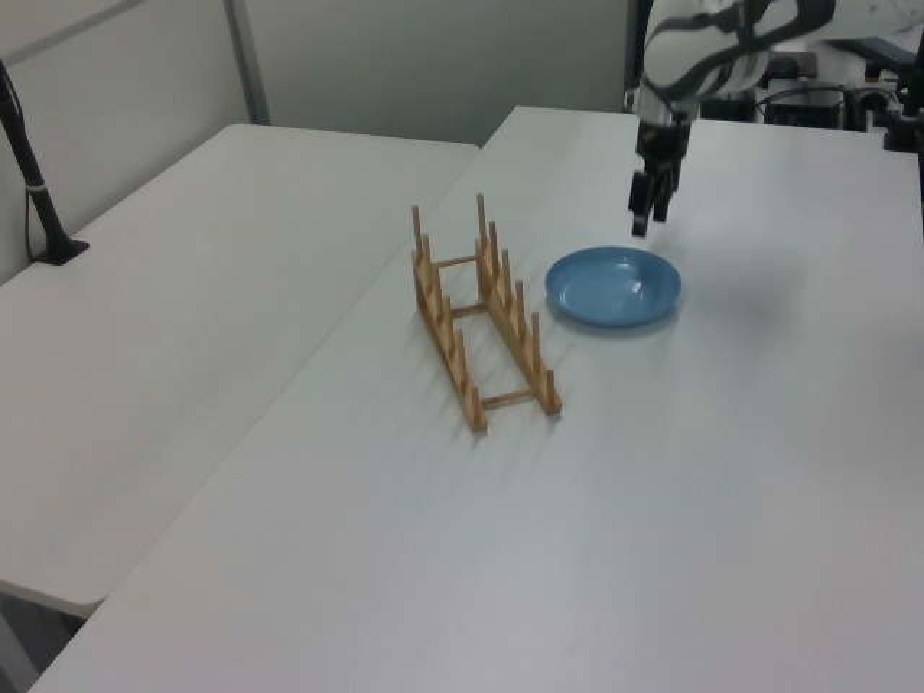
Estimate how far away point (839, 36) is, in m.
1.006
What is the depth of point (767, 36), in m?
1.018
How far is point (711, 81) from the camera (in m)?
1.122
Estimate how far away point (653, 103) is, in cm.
124.9
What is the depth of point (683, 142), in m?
1.279
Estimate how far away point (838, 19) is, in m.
0.977
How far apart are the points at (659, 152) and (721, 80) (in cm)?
16.4
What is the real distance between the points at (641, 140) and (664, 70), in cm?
18.6
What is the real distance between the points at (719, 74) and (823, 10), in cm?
16.8
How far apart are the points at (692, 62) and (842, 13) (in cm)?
17.9
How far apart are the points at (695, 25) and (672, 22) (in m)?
0.042
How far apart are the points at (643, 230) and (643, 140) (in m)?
0.131
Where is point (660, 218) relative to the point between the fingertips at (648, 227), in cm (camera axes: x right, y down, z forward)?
2.5, -1.8, 3.1
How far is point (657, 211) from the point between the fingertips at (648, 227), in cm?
4.6
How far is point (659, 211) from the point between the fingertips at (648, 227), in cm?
4.6
